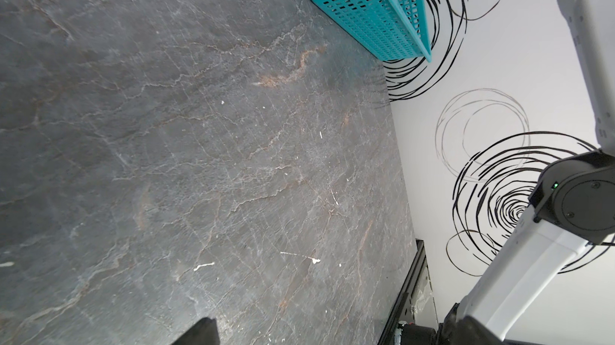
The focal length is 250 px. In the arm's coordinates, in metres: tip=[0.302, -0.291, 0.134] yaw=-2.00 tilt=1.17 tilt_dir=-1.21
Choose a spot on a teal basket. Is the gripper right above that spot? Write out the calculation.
Teal basket: pixel (375, 9)
Going straight down, the gripper lands at: (163, 296)
Offset right in the picture ≈ 0.179 m
Offset up in the picture ≈ 0.325 m
Picture right, in the arm's axes = (cos(yaw), sin(yaw)) = (cos(-2.00), sin(-2.00)) = (-0.416, -0.909)
Picture up, in the arm's axes = (-sin(yaw), cos(yaw)) = (0.909, -0.416)
Move = offset right × picture right + offset up × picture up = 0.179 × (-0.416, -0.909) + 0.325 × (0.909, -0.416) = (0.221, -0.298) m
Goal = tip + move = (0.302, -0.291) + (0.221, -0.298) = (0.523, -0.589) m
Length of the move = √(0.221² + (-0.298)²) = 0.371 m
Lined up (within 0.02 m)? 0.371 ≥ 0.02, so no
